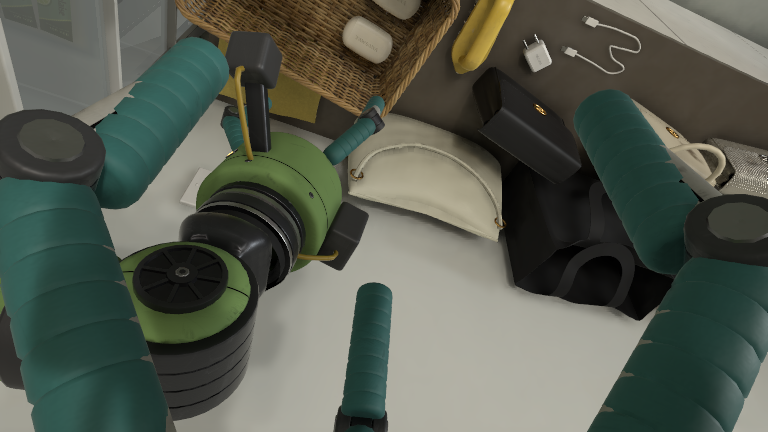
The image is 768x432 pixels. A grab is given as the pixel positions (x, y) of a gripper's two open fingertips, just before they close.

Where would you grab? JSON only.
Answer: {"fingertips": [[515, 36], [554, 61]]}

